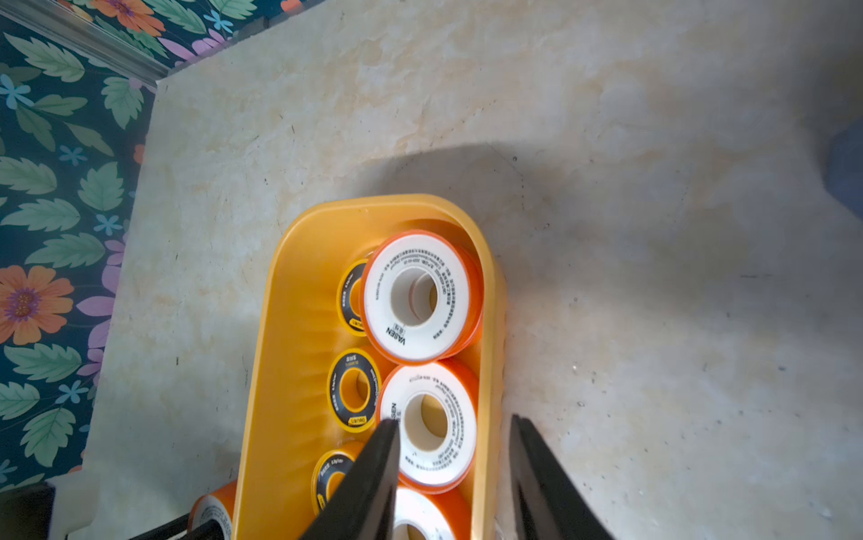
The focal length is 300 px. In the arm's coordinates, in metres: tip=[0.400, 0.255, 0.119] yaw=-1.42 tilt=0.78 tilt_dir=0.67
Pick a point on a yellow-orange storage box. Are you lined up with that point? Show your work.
Yellow-orange storage box: pixel (280, 374)
Going straight down, the gripper lands at: (485, 406)
Offset right in the image ≈ -0.153 m
Offset up in the image ≈ 0.001 m
Image right, in the arm's axes = (cos(yaw), sin(yaw)) = (cos(-1.42), sin(-1.42)) = (0.150, -0.989)
Image up, in the arm's axes = (-sin(yaw), cos(yaw)) = (0.989, 0.150)
Move = offset right × image right + offset up × image up = -0.153 × (0.150, -0.989) + 0.001 × (0.989, 0.150) = (-0.022, 0.151) m
Goal = tip + move = (0.400, 0.255) + (-0.022, 0.151) = (0.378, 0.406) m
Distance to move = √((-0.022)² + 0.151²) = 0.153 m
Lined up (within 0.02 m)? 0.153 ≥ 0.02, so no
